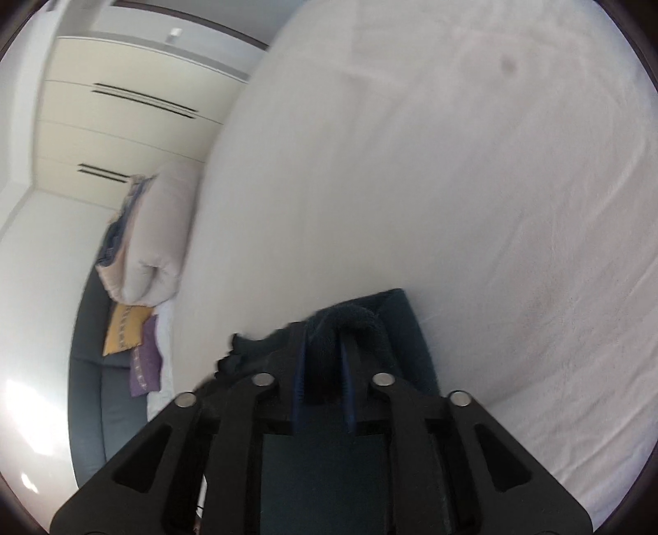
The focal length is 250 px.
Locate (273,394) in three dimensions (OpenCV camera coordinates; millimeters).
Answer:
(-16, 41, 75)

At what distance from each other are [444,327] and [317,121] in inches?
10.82

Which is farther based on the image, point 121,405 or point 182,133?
point 182,133

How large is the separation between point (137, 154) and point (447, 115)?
239.5 cm

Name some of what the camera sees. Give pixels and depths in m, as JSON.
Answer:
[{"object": "rolled beige duvet", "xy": [156, 238], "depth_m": 0.897}, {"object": "garment", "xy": [341, 325], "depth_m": 0.114}, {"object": "purple cushion", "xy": [144, 366], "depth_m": 1.013}, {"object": "yellow cushion", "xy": [123, 329], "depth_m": 1.143}]

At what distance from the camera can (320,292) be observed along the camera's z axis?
0.21m

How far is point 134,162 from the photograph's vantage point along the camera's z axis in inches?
65.23

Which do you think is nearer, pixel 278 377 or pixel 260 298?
pixel 278 377

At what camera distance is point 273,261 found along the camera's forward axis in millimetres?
295

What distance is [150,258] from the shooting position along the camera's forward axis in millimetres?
859

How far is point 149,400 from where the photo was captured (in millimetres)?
1055

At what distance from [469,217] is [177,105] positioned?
214.5 cm

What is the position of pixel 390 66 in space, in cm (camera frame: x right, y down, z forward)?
(6.8, -19.7, 18.6)

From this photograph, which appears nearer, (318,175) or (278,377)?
(278,377)

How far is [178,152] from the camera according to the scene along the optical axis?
5.758ft

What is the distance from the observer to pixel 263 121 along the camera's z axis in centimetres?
47.8

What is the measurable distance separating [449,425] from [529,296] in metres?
0.07

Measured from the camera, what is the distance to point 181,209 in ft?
3.34
